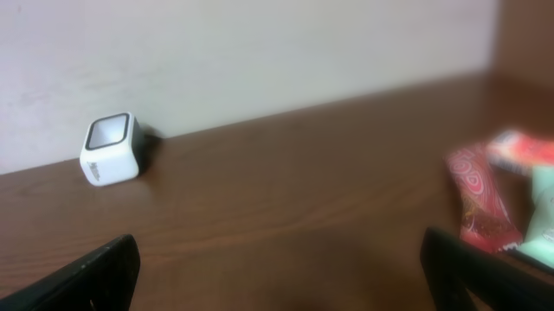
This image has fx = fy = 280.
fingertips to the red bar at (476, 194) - 284mm
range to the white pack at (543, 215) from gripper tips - 279mm
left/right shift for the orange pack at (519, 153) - 289mm to the right
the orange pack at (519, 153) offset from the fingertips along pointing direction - 231mm
